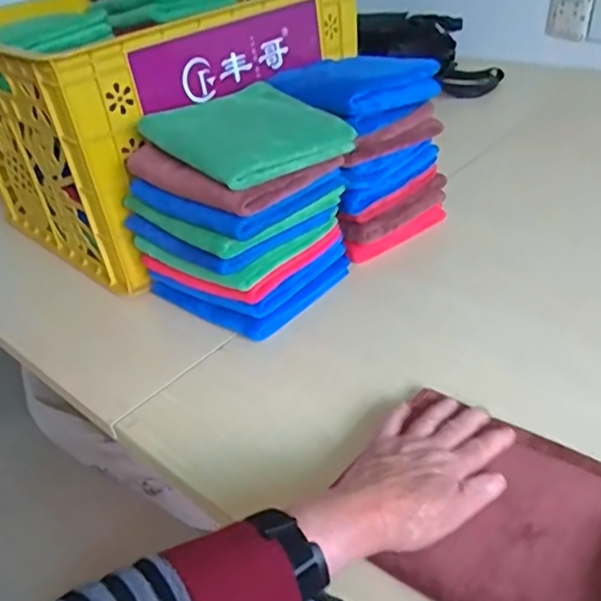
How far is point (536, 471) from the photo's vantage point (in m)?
0.455

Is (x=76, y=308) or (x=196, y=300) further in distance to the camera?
(x=76, y=308)

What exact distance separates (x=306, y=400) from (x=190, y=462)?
124 mm

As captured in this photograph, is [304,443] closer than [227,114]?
Yes

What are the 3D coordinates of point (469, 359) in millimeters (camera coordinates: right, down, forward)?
(178, 62, 626)

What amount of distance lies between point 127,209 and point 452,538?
48.7cm

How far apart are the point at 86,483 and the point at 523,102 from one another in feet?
4.651

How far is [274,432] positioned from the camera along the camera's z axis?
566 millimetres

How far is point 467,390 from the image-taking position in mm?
593

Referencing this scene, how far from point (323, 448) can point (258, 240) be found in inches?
8.20

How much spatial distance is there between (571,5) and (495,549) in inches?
53.12

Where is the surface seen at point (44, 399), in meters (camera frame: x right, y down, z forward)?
(-0.676, 0.262, 1.567)

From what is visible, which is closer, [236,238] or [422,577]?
[422,577]

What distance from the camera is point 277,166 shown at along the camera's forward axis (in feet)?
1.831

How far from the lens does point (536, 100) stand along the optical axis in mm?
1313

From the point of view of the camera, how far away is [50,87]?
644 millimetres

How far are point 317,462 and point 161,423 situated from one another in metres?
0.162

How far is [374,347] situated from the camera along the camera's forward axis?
635 millimetres

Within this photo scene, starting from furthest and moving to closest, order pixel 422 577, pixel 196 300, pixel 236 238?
1. pixel 196 300
2. pixel 236 238
3. pixel 422 577

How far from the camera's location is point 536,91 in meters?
1.326

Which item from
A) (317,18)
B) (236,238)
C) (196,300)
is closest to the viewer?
(236,238)

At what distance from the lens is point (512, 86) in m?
1.344

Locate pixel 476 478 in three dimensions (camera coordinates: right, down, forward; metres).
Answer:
(0.131, 0.133, 0.444)
